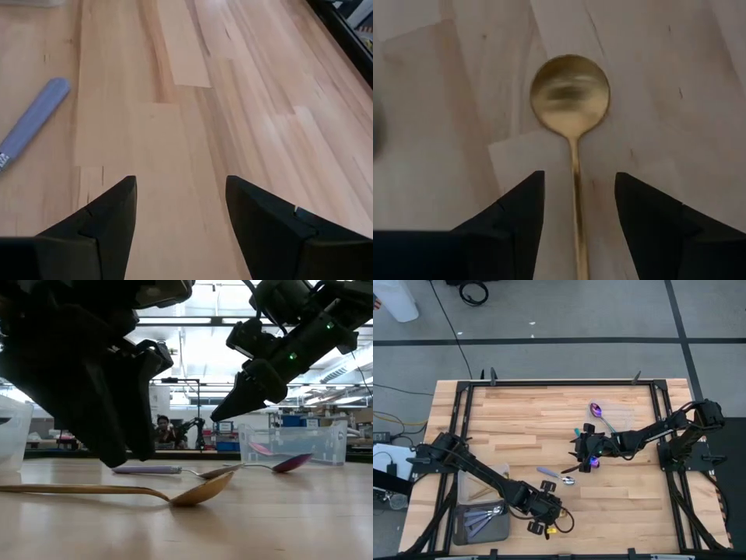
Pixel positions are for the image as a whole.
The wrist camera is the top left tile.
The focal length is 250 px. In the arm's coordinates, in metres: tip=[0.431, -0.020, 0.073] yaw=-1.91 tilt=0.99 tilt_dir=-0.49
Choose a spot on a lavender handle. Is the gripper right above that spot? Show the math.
Lavender handle: at (31, 120)
Spot straight below the gripper: (149, 233)
Offset right in the picture ≈ -0.096 m
Offset up in the picture ≈ 0.074 m
Picture right, in the arm's axes = (cos(yaw), sin(yaw)) = (cos(-1.91), sin(-1.91)) = (-0.333, -0.943)
Picture up, in the arm's axes = (-sin(yaw), cos(yaw)) = (0.943, -0.333)
Move = offset right × picture right + offset up × picture up = -0.096 × (-0.333, -0.943) + 0.074 × (0.943, -0.333) = (0.102, 0.066) m
New position = tip + move = (0.431, -0.020) + (0.102, 0.066) = (0.533, 0.046) m
Length of the move = √(0.102² + 0.066²) = 0.121 m
Lined up (within 0.02 m)? 0.121 ≥ 0.02, so no
